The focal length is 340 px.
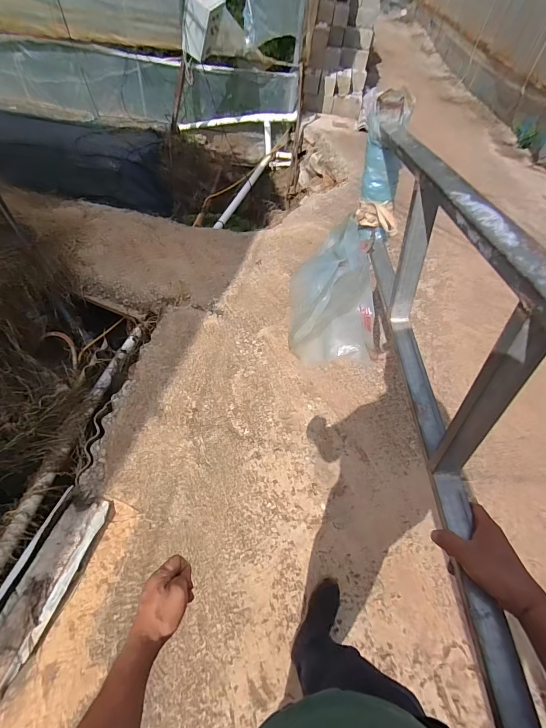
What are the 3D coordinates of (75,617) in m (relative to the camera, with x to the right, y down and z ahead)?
(-0.626, 0.805, 1.095)

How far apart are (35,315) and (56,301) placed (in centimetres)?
19.3

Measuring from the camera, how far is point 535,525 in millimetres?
1421

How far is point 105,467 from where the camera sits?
1.402 metres

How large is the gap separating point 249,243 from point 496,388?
259.8cm

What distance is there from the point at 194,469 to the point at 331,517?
0.583m

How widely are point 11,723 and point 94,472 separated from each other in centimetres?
70.3

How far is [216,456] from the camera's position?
57.71 inches

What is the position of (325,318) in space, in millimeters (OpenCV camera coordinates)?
(121, -104, 792)

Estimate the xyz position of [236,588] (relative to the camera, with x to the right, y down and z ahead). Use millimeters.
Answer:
(-124, 769, 1180)

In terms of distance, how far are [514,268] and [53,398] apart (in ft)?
7.121

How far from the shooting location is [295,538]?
4.250ft

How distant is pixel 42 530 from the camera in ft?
4.019

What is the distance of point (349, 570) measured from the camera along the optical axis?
1241 mm

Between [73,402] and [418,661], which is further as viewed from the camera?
[73,402]

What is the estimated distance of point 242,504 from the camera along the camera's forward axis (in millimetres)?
1352

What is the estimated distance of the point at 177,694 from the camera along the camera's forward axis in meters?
1.006

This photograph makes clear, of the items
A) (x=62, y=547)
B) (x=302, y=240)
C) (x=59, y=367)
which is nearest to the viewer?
(x=62, y=547)

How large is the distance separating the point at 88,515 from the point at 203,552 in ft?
1.483

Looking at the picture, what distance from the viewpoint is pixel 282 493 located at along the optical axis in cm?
139.9

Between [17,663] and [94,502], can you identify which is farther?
[94,502]

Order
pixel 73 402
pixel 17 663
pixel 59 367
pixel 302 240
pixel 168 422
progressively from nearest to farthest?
pixel 17 663 < pixel 168 422 < pixel 73 402 < pixel 59 367 < pixel 302 240

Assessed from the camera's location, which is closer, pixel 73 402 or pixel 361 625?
pixel 361 625
